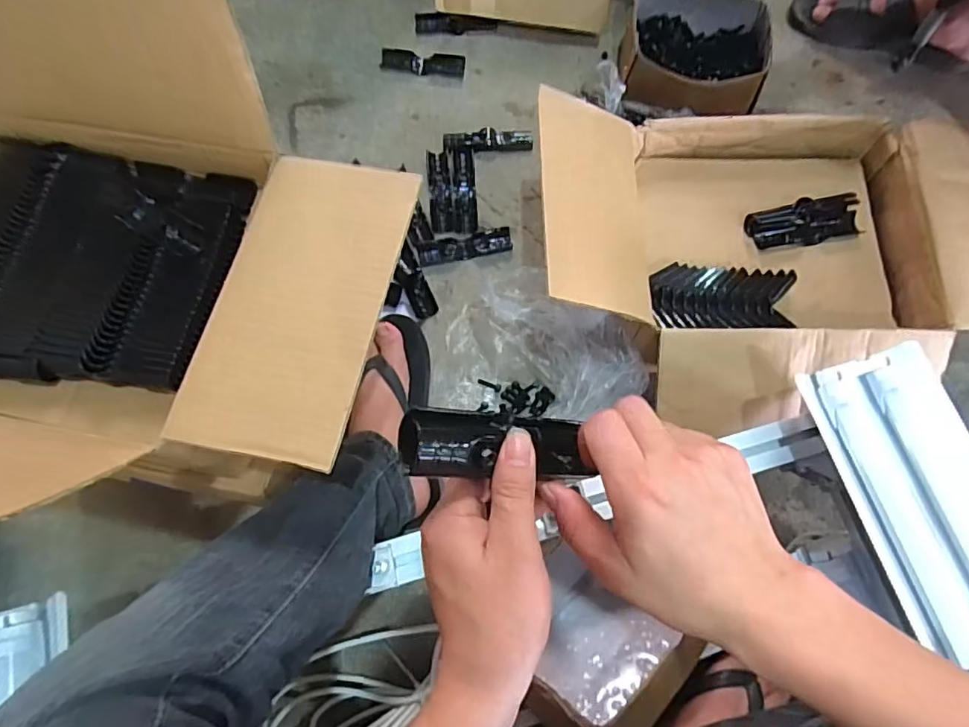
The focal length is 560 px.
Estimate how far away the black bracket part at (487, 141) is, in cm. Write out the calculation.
Endpoints: (443, 141), (533, 138)
Actual span ≈ 13.3 cm
Span in the image = √((533 - 443)² + (141 - 138)²) = 90 px
Depth = focal length · actual span / span in the image = 560 · 13.3 / 90 = 82.8 cm
